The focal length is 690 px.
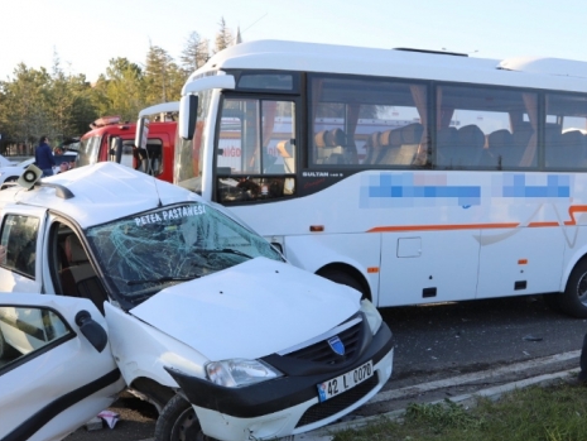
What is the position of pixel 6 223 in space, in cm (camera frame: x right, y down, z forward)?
(-256, 2, 627)

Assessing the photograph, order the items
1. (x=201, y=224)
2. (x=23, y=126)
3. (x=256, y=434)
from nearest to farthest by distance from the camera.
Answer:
1. (x=256, y=434)
2. (x=201, y=224)
3. (x=23, y=126)

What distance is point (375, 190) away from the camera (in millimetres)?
7663

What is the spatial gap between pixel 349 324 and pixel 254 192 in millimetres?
2916

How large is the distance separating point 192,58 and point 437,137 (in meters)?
54.5

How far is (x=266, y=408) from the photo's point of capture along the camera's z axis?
4.04 m

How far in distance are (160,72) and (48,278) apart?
5703cm

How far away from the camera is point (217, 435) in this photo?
13.7ft

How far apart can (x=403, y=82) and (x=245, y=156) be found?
6.80 feet

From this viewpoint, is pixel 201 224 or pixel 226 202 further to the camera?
pixel 226 202

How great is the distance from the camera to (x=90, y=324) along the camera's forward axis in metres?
4.37

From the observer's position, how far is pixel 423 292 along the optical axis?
26.3ft

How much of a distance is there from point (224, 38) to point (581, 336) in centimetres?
4781

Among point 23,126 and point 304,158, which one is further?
point 23,126

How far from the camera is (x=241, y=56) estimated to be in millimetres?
7348

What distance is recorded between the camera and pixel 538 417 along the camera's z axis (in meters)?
4.59

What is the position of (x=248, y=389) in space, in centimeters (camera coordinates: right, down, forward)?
(-26, 98, 401)

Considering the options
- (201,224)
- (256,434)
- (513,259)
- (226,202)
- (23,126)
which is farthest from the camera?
(23,126)

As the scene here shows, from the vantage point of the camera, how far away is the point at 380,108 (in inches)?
307

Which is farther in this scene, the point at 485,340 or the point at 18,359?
the point at 485,340

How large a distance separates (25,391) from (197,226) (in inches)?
78.5

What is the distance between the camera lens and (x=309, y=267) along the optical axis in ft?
23.9

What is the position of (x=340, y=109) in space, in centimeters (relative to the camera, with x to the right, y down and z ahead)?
(52, -122, 761)
